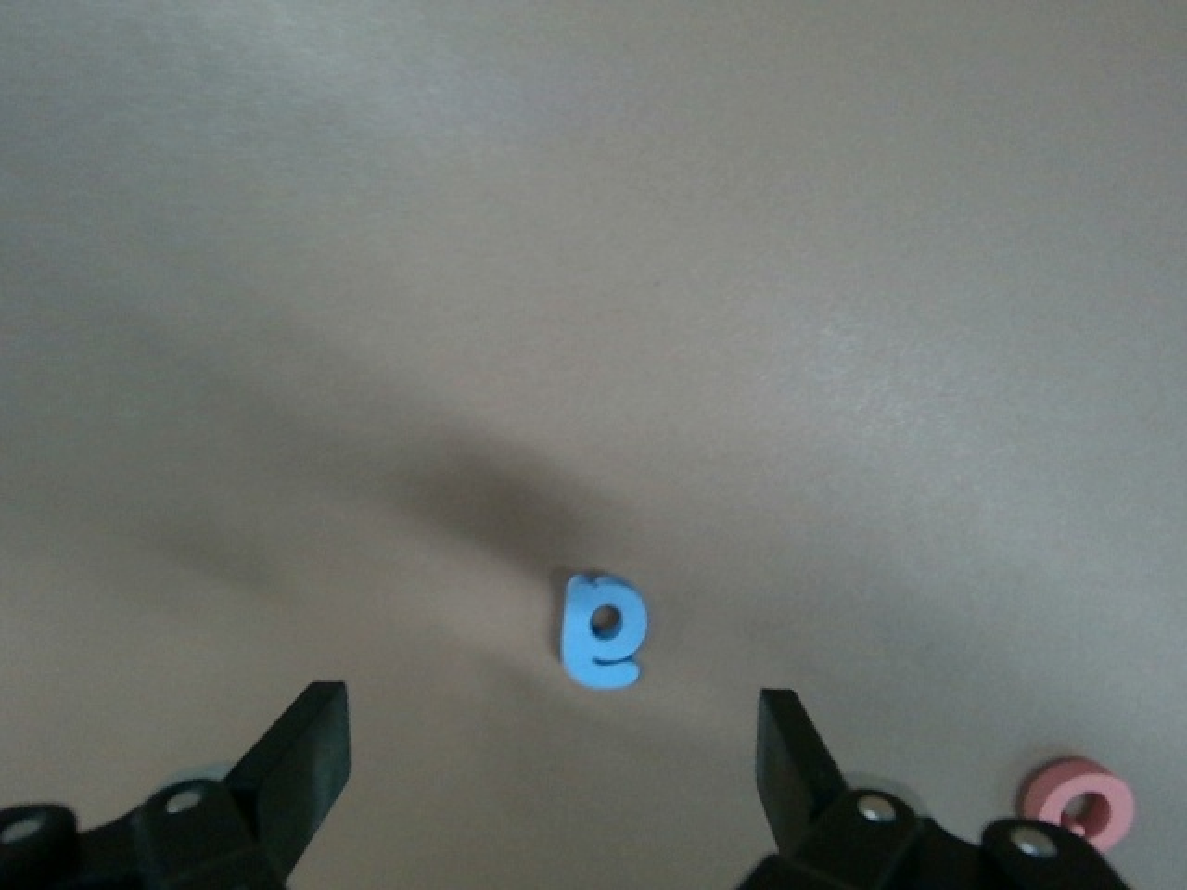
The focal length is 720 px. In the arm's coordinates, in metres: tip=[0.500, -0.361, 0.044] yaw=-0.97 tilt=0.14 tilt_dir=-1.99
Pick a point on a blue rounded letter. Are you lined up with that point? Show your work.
Blue rounded letter: at (605, 629)
Spot straight below the gripper: (551, 626)
Gap right in the image ≈ 0.016 m
Gap up in the image ≈ -0.002 m
Image right, in the arm's axes = (cos(yaw), sin(yaw)) = (cos(-0.97), sin(-0.97)) = (0.565, -0.825)
Image up, in the arm's axes = (-sin(yaw), cos(yaw)) = (0.825, 0.565)
Move = gap right × image right + gap up × image up = 0.016 × (0.565, -0.825) + (-0.002) × (0.825, 0.565) = (0.007, -0.014) m
Target = tip + move = (0.500, -0.361) + (0.007, -0.014) = (0.507, -0.375) m
Length of the move = √(0.007² + (-0.014)²) = 0.016 m
Lined up (within 0.02 m)? 0.016 < 0.02, so yes
